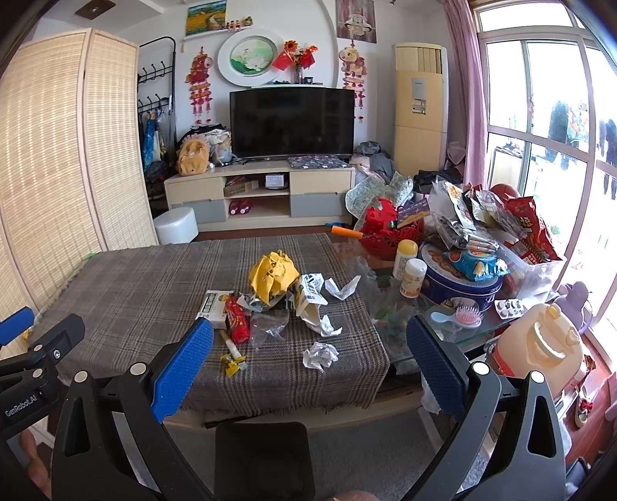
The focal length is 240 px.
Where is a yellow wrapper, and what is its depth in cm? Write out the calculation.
Position in the image: (273, 274)
Edges: (256, 262), (287, 289)
Size in the image = √((287 − 256)² + (289 − 262)²) = 41 px
Real size ≈ 7.8 cm
Depth = focal length × real size / size in the image = 240 × 7.8 / 41 = 45.7 cm
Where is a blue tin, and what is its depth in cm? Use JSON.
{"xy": [459, 284], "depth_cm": 44.9}
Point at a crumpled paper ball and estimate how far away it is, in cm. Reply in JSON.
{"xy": [319, 355], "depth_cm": 37.0}
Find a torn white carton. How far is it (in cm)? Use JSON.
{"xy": [310, 298], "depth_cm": 39.6}
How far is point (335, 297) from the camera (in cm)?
52.7
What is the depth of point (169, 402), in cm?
6.4
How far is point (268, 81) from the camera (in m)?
1.708
